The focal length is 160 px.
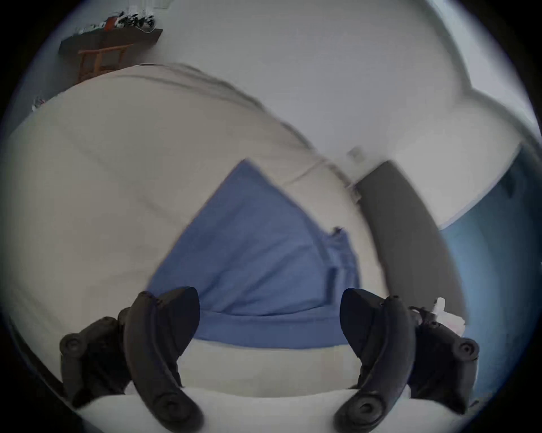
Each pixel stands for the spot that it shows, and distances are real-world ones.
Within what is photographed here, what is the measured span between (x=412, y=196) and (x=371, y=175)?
504mm

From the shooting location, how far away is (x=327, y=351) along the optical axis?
1.032 ft

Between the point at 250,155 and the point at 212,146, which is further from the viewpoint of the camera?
the point at 250,155

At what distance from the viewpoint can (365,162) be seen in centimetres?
129.4

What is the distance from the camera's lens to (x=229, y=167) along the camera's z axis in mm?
447

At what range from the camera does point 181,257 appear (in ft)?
0.792

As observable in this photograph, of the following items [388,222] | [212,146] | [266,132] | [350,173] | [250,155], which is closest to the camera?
[212,146]

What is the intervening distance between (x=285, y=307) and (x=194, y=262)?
0.716 feet

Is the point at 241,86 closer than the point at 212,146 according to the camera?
No

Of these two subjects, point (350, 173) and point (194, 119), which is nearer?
point (194, 119)

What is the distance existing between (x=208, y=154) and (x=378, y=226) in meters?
1.225

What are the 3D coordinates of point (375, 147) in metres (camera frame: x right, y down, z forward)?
(0.938, -0.630, 1.165)

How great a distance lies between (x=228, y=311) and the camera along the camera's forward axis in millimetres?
246

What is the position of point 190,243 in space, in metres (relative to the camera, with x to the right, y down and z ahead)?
(-0.146, 0.048, 0.264)

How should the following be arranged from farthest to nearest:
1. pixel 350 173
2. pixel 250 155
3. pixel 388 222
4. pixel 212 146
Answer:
1. pixel 350 173
2. pixel 388 222
3. pixel 250 155
4. pixel 212 146

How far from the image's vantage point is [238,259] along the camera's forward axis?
0.314 meters

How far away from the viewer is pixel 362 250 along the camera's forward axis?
818mm

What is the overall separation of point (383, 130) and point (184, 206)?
1.543m

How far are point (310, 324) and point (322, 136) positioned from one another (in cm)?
129.5

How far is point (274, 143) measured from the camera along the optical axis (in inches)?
30.45

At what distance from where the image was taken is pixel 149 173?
0.268 m

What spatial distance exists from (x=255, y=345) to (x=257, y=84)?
1.358 m

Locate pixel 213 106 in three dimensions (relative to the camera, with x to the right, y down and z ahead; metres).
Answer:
(-0.267, -0.517, 0.603)
